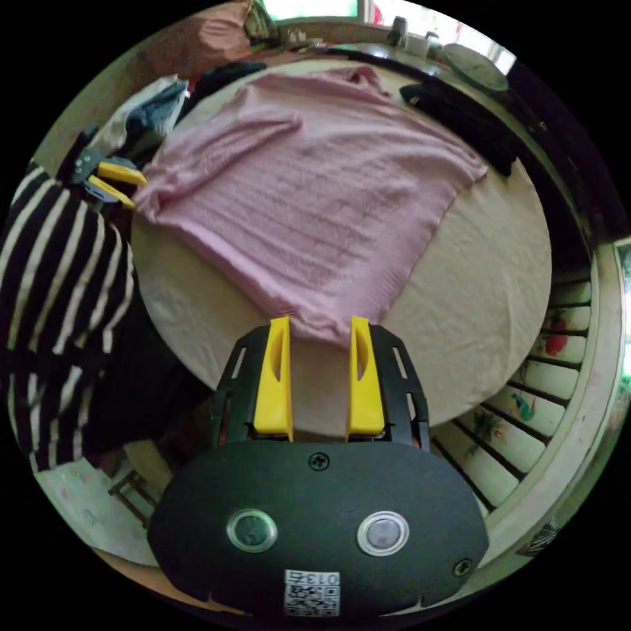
Give the depth of the point at 380,167 relative to the camera. Report lengths in millimetres. 193 mm
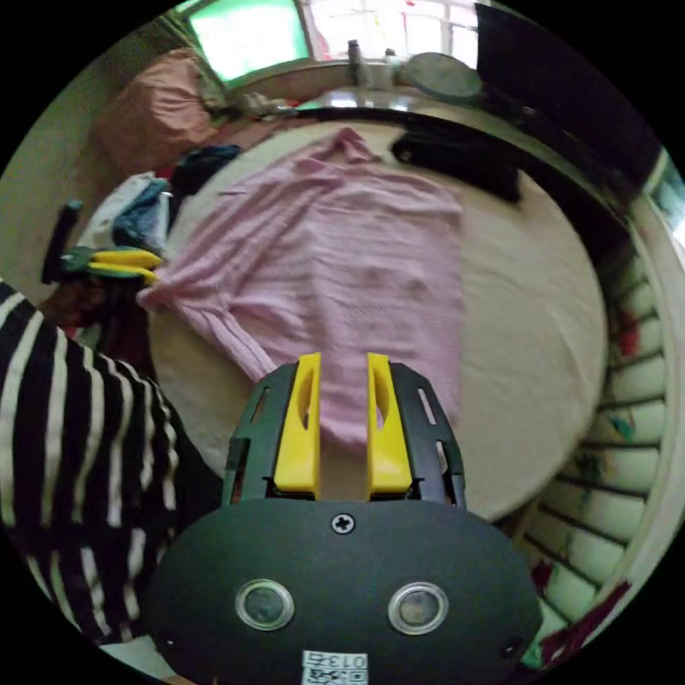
Give the depth of the point at 438,310 relative to the camera. Report lengths in millimetres. 239 mm
